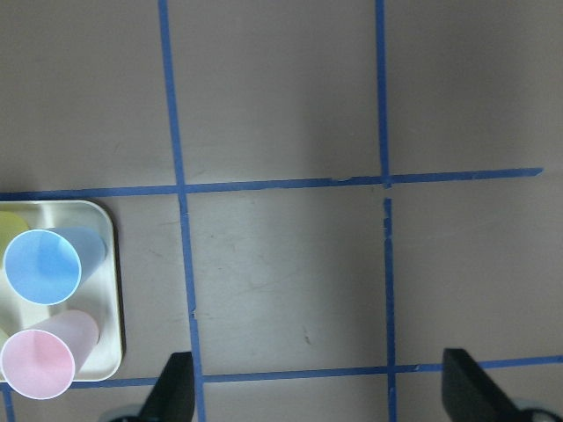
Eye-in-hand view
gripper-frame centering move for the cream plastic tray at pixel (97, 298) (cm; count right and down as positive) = (-23.9, 8.3)
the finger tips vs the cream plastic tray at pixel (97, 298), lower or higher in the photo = lower
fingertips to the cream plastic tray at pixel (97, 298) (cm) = 40.8
